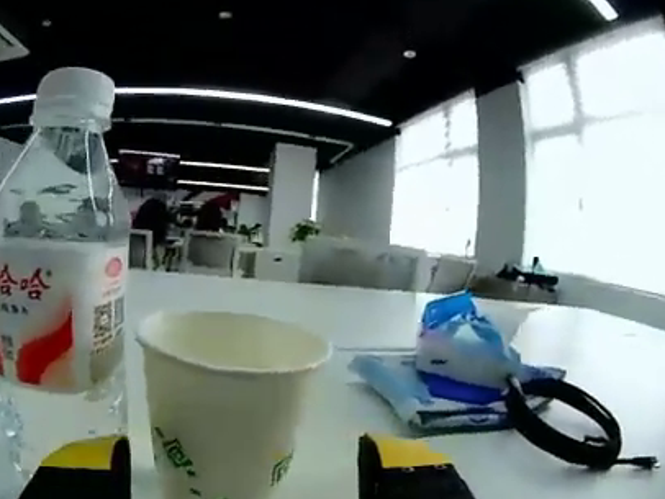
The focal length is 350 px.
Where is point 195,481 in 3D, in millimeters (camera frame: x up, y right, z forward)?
(-77, -42, 89)

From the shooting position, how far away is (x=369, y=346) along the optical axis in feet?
1.404

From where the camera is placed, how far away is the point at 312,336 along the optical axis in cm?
13.3

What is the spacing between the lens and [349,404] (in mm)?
252

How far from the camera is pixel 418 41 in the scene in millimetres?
3273

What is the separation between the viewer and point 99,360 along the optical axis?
9.0 centimetres

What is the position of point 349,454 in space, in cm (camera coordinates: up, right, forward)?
(-12.1, 1.6, 18.2)

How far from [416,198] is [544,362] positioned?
425.0cm

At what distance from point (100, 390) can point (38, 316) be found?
0.034 m

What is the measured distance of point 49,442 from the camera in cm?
7.7

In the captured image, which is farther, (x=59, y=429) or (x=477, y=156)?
(x=477, y=156)

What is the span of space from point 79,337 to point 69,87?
0.089 metres

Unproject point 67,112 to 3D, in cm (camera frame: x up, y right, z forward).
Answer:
(5.2, -8.8, 8.8)

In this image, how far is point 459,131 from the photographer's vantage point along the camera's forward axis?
3810 millimetres

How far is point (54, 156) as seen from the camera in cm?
8.7

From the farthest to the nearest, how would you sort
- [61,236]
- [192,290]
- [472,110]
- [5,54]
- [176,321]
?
[472,110]
[5,54]
[192,290]
[176,321]
[61,236]

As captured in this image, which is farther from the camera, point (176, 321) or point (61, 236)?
point (176, 321)

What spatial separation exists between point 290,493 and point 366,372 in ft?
0.499

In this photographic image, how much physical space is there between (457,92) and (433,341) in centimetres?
435.6

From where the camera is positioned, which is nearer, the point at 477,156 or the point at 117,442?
the point at 117,442

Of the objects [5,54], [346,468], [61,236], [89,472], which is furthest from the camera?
[5,54]

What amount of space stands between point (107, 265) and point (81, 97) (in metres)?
0.063

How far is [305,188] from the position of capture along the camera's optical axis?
557.7cm
